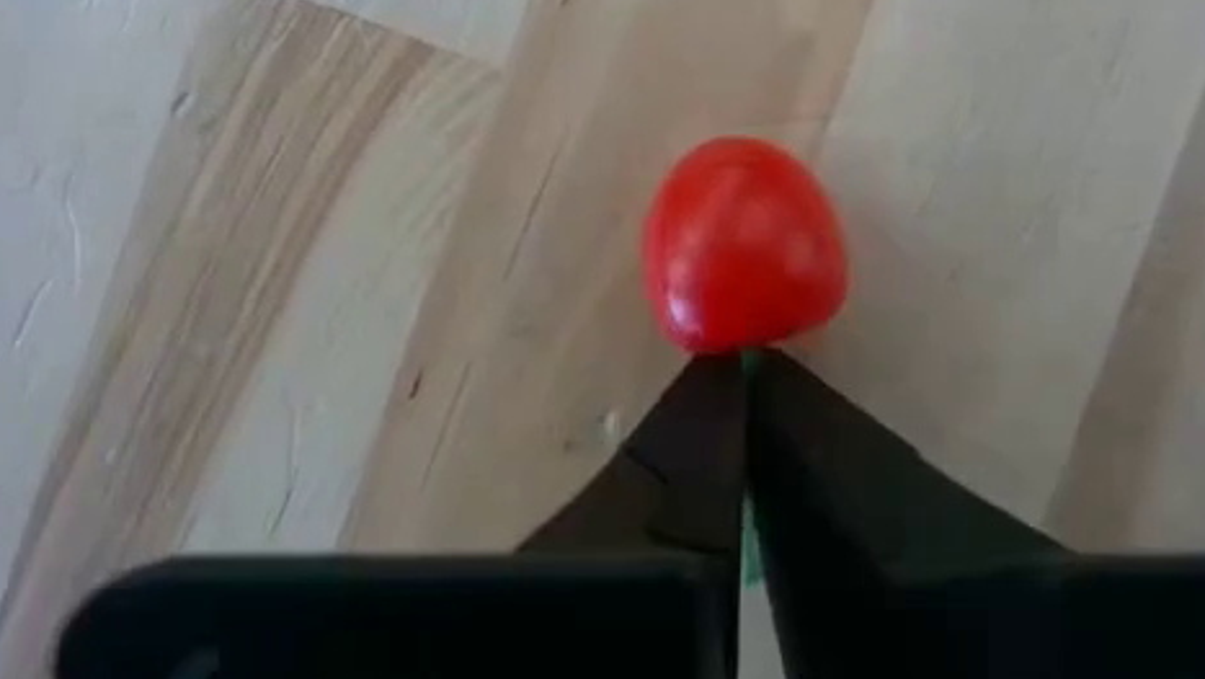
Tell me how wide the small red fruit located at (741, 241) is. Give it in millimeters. My estimate is 24 millimeters.
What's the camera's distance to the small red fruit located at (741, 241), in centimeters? It's roughly 10 centimeters from the lens.
